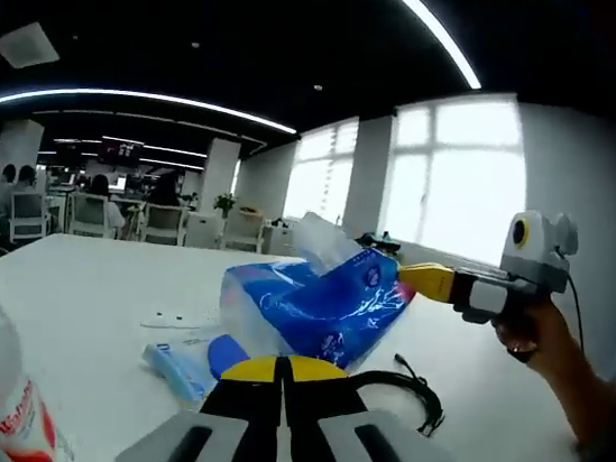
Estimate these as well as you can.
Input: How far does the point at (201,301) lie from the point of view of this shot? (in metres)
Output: About 0.40 m.
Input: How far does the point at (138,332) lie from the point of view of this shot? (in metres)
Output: About 0.24 m.
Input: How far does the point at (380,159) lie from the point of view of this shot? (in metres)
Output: About 3.22 m.
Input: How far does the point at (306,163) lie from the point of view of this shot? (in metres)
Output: About 4.78 m.
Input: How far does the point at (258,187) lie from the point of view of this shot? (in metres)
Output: About 5.63 m.
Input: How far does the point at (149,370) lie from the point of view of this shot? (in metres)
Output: About 0.18 m.
